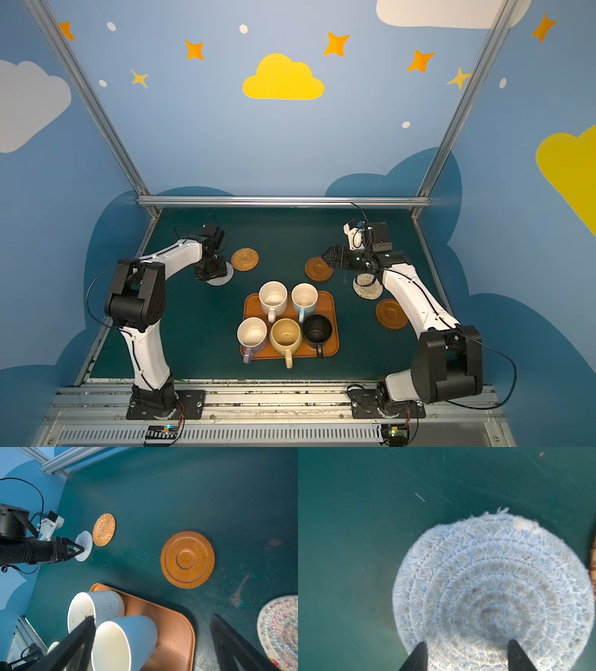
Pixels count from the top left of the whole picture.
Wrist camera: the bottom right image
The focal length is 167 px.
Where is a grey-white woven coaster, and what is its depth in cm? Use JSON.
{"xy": [494, 594], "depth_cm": 8.5}
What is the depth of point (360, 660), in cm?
10.9
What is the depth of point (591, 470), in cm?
7.8
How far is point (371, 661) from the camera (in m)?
0.108
